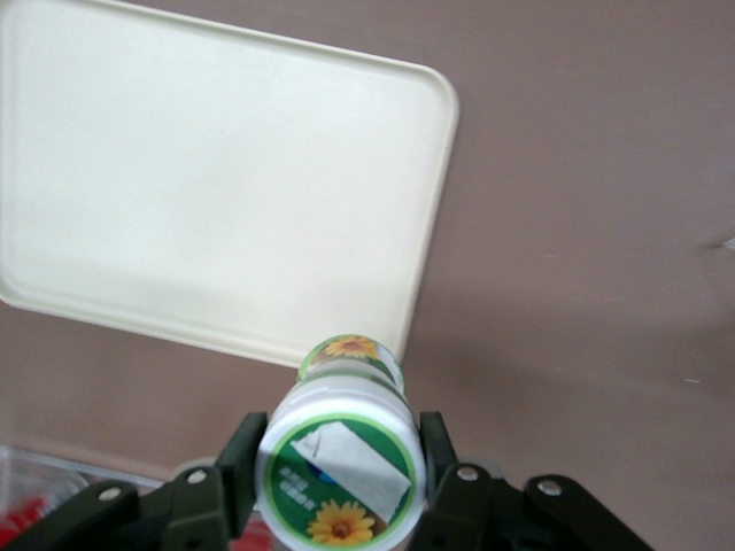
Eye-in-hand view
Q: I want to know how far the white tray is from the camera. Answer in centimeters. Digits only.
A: 37.7
